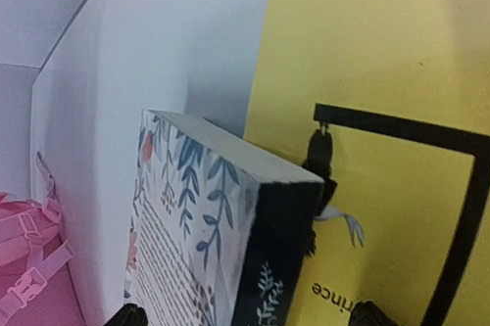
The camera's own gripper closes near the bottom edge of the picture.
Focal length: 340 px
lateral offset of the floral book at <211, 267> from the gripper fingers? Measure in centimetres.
1.5 centimeters left
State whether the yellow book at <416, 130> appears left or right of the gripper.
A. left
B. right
B
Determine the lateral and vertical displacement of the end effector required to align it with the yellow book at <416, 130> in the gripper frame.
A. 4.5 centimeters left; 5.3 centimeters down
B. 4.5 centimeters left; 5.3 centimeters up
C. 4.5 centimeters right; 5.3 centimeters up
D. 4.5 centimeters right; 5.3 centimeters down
C
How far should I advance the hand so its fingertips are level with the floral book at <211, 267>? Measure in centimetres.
1.3 centimeters
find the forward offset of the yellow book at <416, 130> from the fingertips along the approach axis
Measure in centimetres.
2.0 centimeters
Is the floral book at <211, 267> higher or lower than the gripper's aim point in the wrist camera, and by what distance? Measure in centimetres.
1.0 centimeters up
